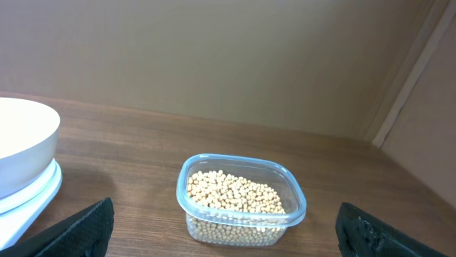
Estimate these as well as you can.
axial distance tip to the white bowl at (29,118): 0.225 metres
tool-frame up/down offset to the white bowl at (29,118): Down by 0.051 metres
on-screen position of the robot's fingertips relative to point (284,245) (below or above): Above
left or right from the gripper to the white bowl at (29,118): Left
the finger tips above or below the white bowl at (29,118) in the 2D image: Below
